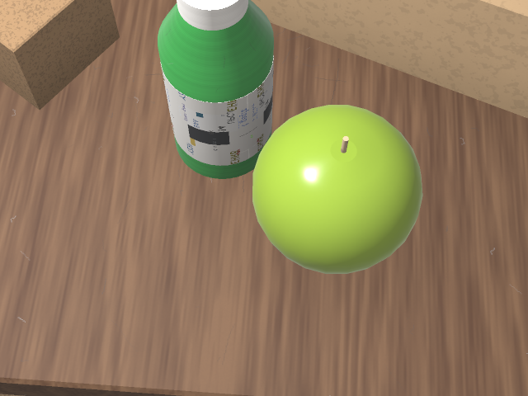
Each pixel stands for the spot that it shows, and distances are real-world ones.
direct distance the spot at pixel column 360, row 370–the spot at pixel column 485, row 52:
0.174 metres
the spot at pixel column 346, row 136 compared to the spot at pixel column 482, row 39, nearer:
the spot at pixel column 346, row 136
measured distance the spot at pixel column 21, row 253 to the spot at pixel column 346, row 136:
0.179 metres
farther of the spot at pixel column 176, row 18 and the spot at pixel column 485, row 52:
the spot at pixel column 485, row 52
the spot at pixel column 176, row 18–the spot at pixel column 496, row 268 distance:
0.200 metres
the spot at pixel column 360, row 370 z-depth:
0.386 metres
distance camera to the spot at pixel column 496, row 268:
0.410 metres
